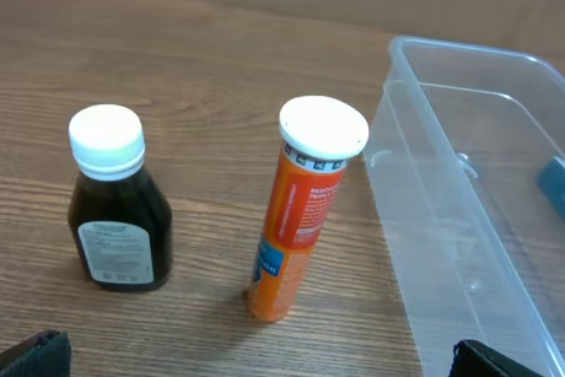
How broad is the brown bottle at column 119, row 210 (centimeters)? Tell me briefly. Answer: 4.2 cm wide.
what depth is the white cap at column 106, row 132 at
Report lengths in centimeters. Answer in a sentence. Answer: Its depth is about 16.5 cm.
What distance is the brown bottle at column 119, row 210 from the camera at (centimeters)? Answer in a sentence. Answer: The camera is 18.6 cm from the brown bottle at column 119, row 210.
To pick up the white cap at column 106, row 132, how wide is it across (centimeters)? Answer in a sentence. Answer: It measures about 2.9 cm.
